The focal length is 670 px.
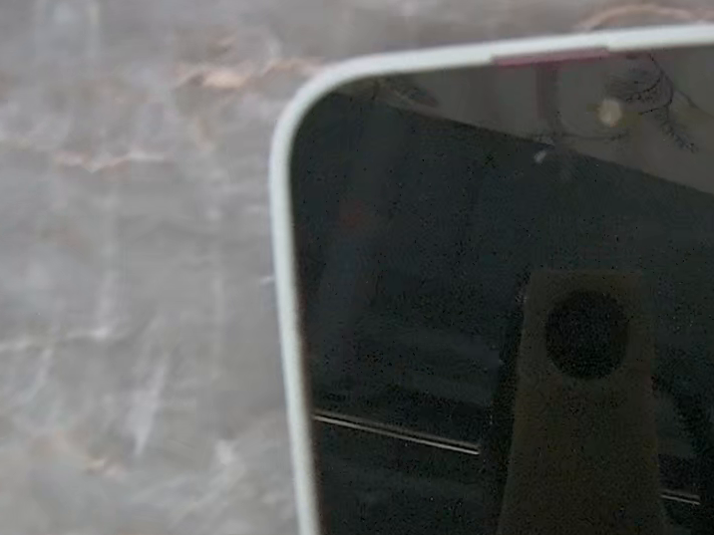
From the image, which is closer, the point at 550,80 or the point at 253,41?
the point at 550,80

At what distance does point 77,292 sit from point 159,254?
12 mm

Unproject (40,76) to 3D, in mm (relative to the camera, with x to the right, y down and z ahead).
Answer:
(-39, -23, 115)

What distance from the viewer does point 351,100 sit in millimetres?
94

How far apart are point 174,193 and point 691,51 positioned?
0.235 feet

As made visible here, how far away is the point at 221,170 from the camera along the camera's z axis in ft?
0.349

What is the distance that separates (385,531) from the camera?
0.090m

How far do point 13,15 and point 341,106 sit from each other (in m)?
0.049

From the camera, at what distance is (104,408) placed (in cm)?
10.9

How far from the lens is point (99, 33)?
113 mm

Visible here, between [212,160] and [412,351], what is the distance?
3.8 centimetres

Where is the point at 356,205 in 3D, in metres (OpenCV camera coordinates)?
(0.001, -0.007, 0.093)

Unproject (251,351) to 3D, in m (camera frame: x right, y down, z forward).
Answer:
(-0.013, 0.011, 0.103)

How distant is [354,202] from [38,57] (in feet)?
0.161

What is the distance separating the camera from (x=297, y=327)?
0.096 metres

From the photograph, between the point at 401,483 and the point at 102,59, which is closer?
the point at 401,483

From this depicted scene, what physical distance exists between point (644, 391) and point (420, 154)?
4.0cm

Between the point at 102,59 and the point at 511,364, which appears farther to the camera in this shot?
the point at 102,59

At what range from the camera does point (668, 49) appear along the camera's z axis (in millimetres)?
79

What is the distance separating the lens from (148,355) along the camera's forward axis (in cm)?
10.8

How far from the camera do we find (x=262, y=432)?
0.335 ft
